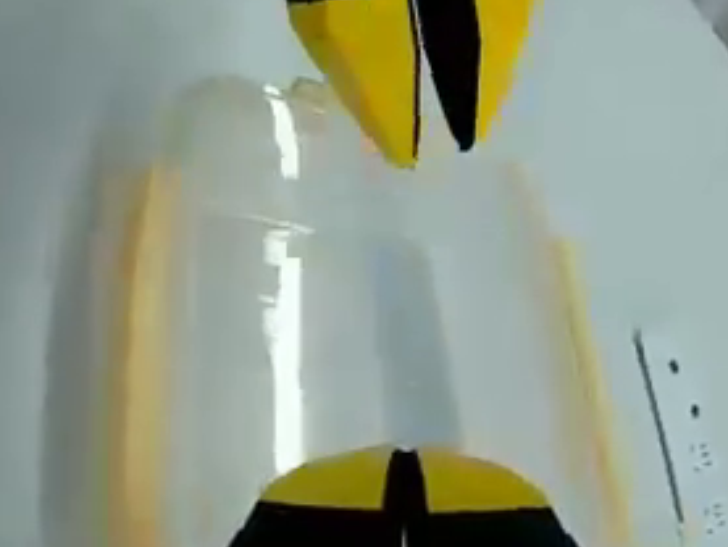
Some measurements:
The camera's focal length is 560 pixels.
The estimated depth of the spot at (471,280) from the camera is 275 millimeters.
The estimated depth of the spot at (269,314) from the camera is 221 millimeters.
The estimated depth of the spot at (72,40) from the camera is 232 millimeters.
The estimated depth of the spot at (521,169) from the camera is 335 millimeters.
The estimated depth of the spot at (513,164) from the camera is 333 millimeters.
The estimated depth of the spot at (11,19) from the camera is 220 millimeters.
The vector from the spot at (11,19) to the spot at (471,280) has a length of 276 millimeters.
